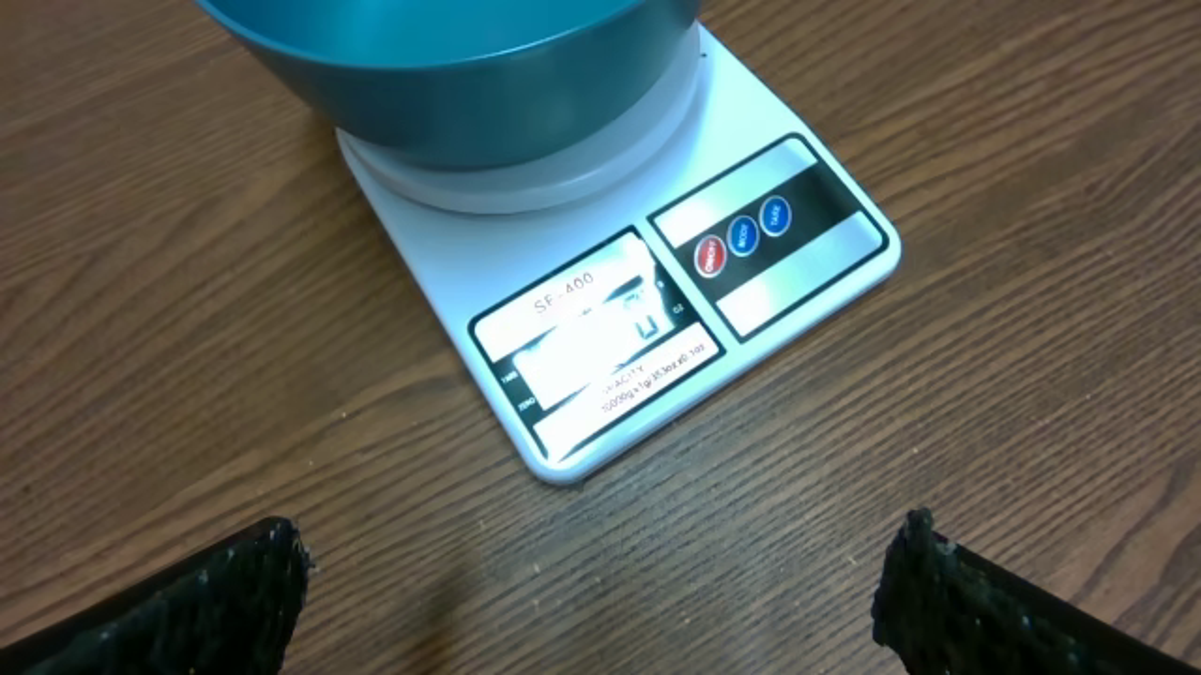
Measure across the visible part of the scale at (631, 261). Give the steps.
Real size ≈ 14.9 cm
Edge pixels: (439, 318), (785, 107)
Size in the image = sqrt((785 - 439)^2 + (318 - 107)^2) = 405 px
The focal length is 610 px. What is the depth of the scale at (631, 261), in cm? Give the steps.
Distance = focal length * real size / size in the image = 610 * 14.9 / 405 = 22.4 cm
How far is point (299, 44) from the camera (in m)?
0.206
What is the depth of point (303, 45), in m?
0.208
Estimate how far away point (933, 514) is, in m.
0.191
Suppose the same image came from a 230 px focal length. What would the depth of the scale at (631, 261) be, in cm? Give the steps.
Distance = focal length * real size / size in the image = 230 * 14.9 / 405 = 8.5 cm
